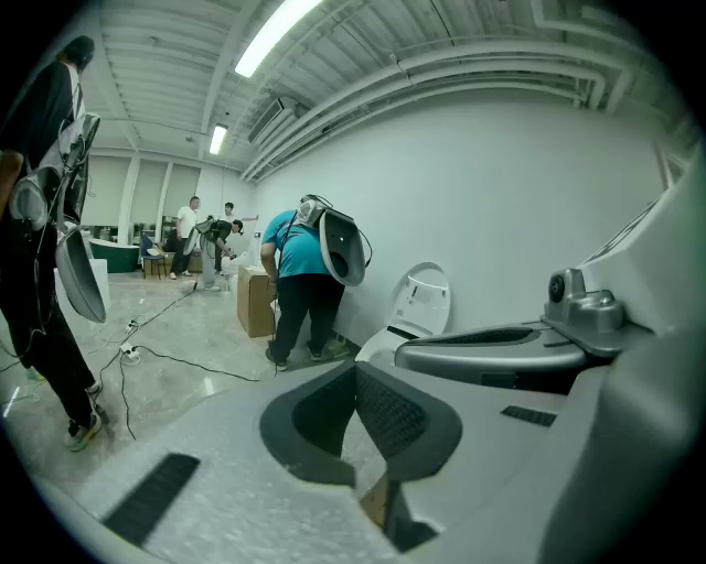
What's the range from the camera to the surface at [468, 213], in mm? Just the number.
986
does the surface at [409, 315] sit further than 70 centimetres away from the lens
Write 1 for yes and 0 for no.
1
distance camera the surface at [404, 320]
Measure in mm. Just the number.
1168
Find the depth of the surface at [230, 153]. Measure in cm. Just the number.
288.2
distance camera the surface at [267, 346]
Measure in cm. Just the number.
143.2
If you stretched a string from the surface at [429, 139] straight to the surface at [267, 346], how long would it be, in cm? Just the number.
241.9
